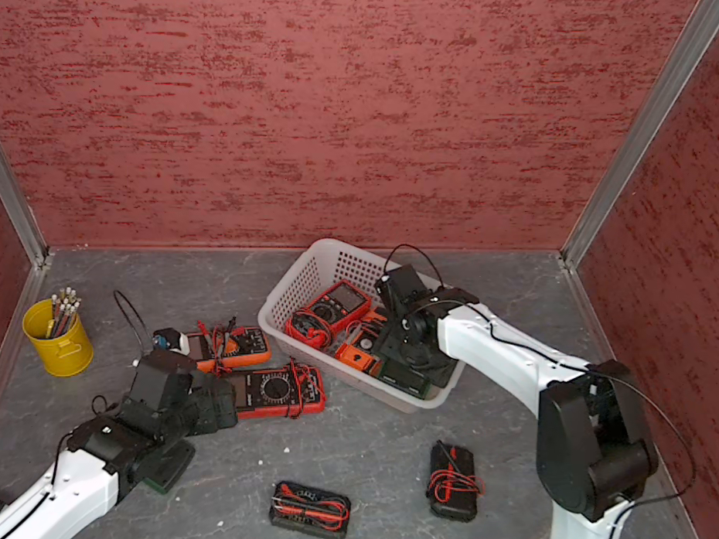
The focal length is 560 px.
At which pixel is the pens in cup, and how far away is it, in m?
(66, 301), 0.912 m
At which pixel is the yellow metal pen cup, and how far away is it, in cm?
(69, 354), 97.2 cm
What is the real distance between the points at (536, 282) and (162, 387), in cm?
89.5
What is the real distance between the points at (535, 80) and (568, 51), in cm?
6.3
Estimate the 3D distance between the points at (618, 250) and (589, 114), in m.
0.282
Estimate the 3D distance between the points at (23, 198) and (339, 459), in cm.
81.9
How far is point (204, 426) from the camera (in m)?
0.745
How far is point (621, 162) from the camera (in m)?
1.062
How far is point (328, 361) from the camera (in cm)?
93.0
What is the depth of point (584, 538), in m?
0.563
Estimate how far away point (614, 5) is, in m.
0.866
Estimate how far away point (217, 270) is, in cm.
120.2
